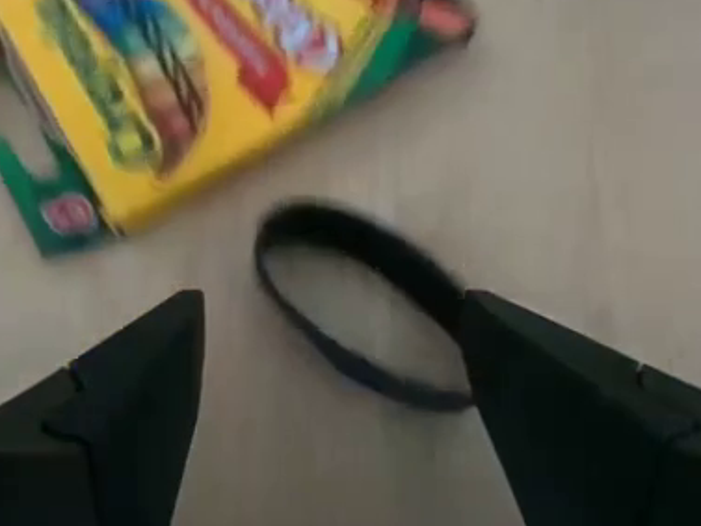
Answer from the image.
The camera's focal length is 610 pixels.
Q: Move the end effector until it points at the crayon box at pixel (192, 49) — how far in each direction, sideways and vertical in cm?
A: 3.2 cm to the left / 4.2 cm up
